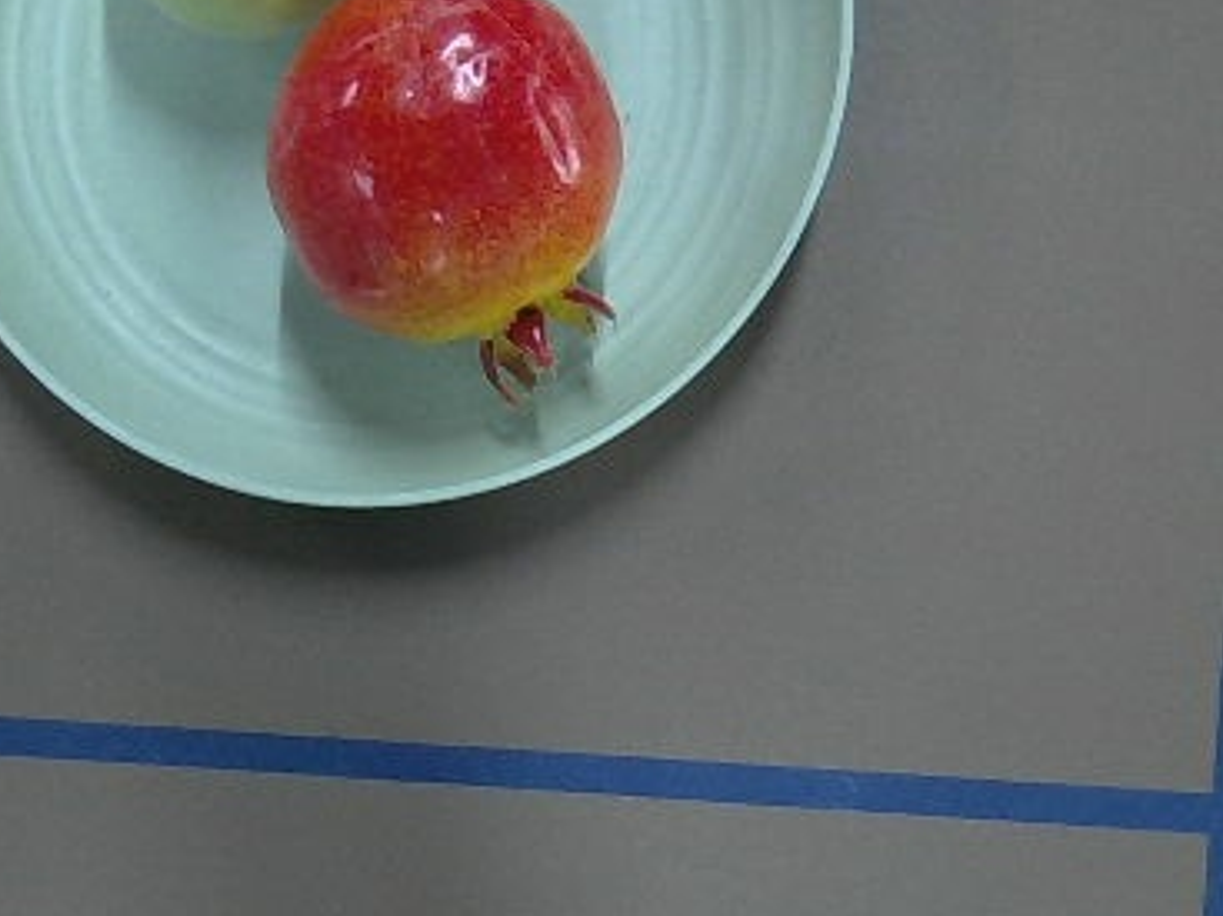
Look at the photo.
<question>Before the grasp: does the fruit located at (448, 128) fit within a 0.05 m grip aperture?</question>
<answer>nope</answer>
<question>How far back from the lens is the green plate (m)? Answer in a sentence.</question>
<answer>It's 0.385 m away.</answer>
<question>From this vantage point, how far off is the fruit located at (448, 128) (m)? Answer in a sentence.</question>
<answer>Its depth is about 0.319 m.</answer>
